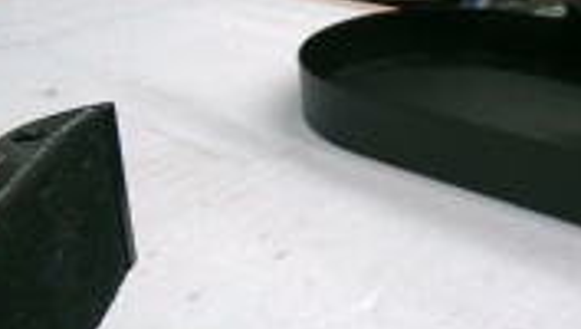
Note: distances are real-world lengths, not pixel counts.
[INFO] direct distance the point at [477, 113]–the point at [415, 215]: 11 centimeters
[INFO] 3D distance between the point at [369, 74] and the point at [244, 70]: 8 centimeters
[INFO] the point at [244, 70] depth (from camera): 43 centimeters
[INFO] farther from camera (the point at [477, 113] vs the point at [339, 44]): The point at [339, 44]
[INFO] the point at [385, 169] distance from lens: 30 centimeters
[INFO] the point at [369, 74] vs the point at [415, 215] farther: The point at [369, 74]
